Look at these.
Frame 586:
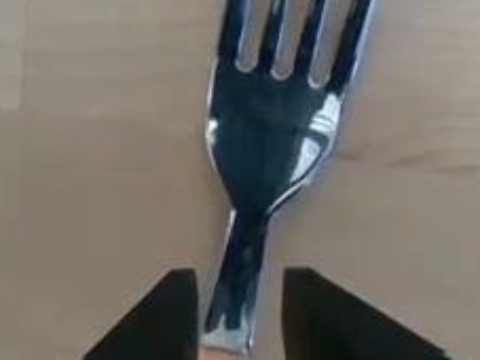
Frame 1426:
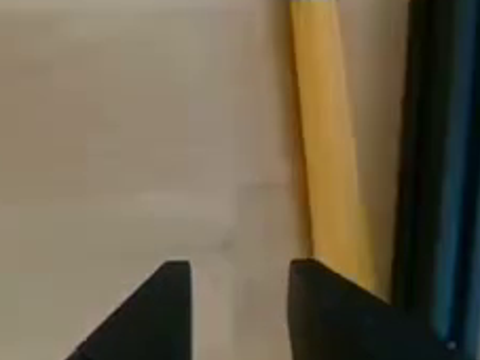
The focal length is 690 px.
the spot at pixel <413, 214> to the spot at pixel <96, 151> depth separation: 1.3 inches
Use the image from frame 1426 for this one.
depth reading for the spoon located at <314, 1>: 7.0 inches
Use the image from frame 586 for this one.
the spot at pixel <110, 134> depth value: 4.7 inches
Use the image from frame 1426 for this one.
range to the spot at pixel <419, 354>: 2.9 inches
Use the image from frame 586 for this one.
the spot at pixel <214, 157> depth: 4.6 inches
